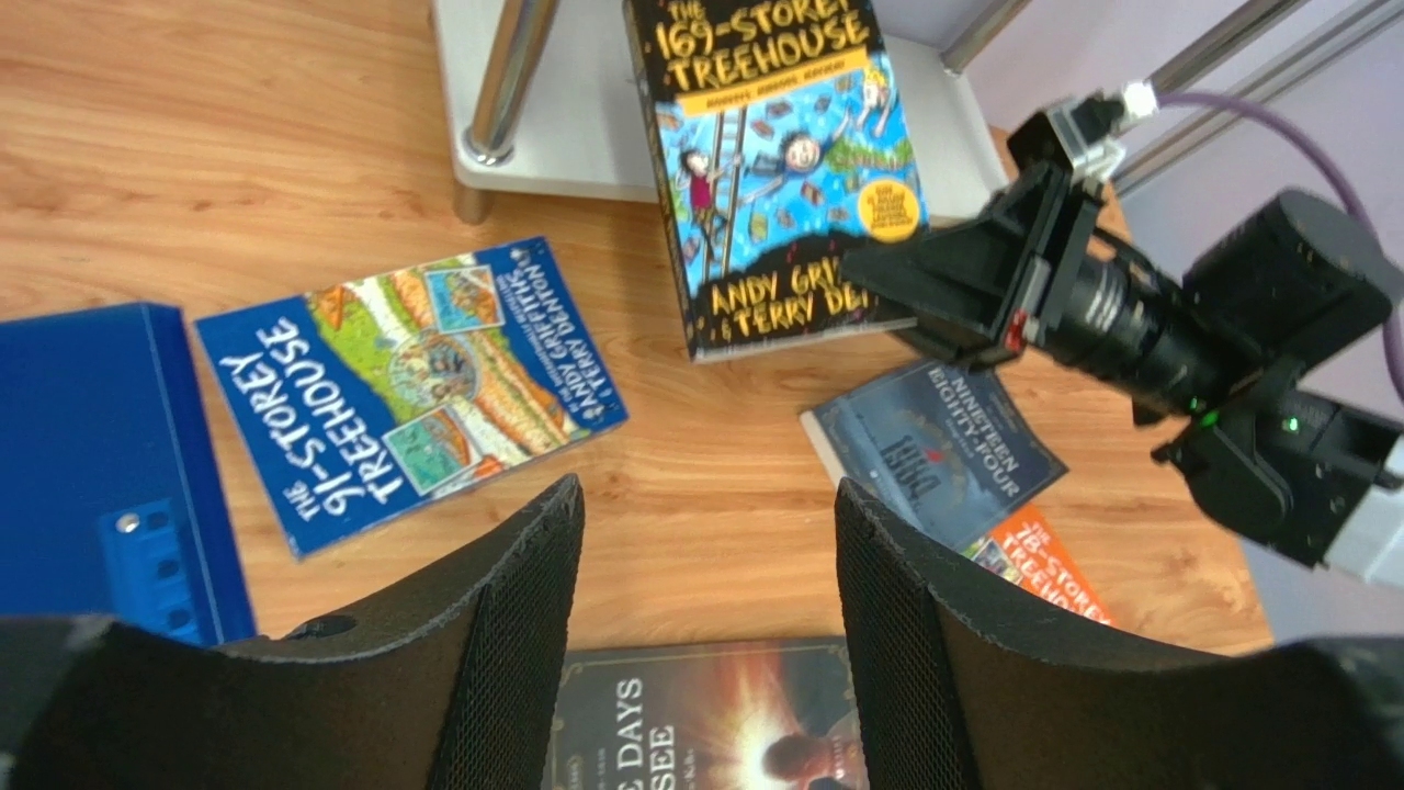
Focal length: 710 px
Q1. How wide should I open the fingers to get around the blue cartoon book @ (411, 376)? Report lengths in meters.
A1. 0.130 meters

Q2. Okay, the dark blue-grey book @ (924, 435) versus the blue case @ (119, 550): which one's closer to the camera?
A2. the blue case

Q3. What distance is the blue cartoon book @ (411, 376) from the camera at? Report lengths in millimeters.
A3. 395 millimeters

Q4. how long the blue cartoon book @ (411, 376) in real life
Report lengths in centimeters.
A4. 19.5 centimeters

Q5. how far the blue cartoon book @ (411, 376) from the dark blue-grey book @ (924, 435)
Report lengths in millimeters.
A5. 379 millimeters

